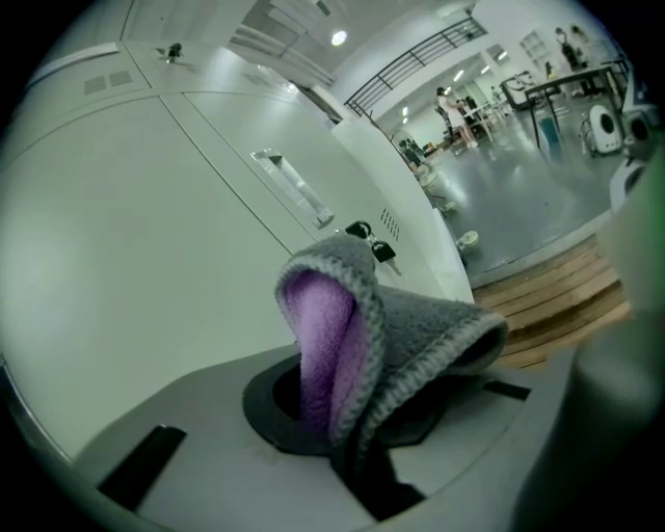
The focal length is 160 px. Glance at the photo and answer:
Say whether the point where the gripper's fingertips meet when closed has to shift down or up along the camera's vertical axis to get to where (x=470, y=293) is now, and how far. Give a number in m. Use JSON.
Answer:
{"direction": "down", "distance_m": 0.105}

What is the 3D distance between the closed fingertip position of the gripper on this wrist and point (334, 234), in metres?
0.105

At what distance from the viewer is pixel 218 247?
0.277 feet

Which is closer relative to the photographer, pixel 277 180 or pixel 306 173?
pixel 277 180

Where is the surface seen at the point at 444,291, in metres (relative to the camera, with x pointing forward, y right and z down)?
(0.450, 0.357, 0.090)

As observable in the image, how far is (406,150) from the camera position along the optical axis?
3.705 metres

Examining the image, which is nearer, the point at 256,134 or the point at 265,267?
the point at 265,267

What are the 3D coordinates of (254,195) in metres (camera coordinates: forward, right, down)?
(0.115, -0.067, -0.057)

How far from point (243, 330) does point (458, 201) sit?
2209mm

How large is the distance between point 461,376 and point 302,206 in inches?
6.74

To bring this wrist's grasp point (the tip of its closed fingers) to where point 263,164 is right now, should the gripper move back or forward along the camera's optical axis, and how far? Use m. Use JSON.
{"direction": "forward", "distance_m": 0.023}

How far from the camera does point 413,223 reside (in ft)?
1.434

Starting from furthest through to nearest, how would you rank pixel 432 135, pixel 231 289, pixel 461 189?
pixel 432 135, pixel 461 189, pixel 231 289

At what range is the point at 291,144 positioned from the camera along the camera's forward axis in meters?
0.179

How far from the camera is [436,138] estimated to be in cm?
406.4

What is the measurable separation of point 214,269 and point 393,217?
348 mm

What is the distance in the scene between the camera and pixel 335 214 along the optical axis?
0.184 meters

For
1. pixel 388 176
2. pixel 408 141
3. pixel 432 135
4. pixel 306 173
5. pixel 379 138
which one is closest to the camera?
pixel 306 173

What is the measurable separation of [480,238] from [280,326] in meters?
1.420

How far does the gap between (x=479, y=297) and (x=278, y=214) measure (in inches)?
46.12

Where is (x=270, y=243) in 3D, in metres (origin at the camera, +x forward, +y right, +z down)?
(0.112, -0.048, -0.015)

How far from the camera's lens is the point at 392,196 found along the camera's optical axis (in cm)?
40.3

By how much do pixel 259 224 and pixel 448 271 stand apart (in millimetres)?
509

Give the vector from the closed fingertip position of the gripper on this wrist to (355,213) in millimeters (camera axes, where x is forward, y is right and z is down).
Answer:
(111, 22, -127)

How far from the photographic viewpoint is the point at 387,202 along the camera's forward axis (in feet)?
1.163

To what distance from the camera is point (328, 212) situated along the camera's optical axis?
0.177 meters

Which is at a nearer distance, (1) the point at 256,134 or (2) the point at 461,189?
(1) the point at 256,134
